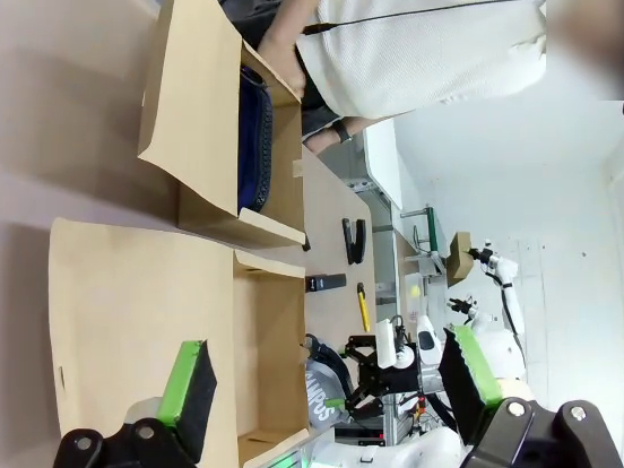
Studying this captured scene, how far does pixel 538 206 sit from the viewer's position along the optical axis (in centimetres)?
330.4

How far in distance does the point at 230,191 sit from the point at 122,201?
0.380ft

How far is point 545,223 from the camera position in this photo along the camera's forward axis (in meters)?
3.24

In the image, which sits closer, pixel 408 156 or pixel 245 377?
pixel 245 377

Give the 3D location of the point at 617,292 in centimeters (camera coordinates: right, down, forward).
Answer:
(260.2, 48.5, 278.4)

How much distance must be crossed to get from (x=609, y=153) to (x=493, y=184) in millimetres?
1188

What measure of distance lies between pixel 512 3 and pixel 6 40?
2.600 feet

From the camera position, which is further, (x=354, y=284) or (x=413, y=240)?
(x=413, y=240)

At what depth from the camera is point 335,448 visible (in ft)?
3.32

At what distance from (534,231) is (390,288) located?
76.03 inches

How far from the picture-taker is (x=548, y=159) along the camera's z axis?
10.556 feet

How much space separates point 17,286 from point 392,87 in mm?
760

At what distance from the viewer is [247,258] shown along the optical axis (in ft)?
1.49

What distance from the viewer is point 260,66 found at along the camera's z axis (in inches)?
21.34

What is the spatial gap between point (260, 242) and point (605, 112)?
3.20m

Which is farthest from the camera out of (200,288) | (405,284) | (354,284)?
(405,284)

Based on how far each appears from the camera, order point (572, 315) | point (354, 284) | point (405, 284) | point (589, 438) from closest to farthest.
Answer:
point (589, 438) < point (354, 284) < point (405, 284) < point (572, 315)

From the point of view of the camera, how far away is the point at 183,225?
0.48 meters

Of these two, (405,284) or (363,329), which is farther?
(405,284)

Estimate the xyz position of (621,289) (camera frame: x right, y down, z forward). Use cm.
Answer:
(263.7, 46.7, 277.5)

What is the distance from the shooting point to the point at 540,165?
332.5 cm

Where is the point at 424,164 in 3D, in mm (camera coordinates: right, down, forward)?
(1008, -624, 3555)

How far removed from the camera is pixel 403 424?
80.95 inches
